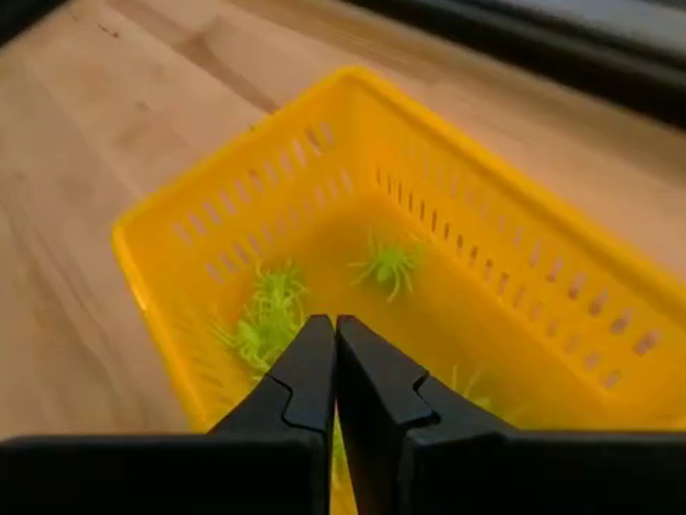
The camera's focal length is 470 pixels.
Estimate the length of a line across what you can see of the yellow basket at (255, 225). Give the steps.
Actual size ≈ 15.3 cm
Opposite edges: (114, 248), (634, 248)
Size in pixels = 634 - 114 = 520 px
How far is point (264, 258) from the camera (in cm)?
20.5
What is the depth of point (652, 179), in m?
0.182
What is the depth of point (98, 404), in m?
0.201
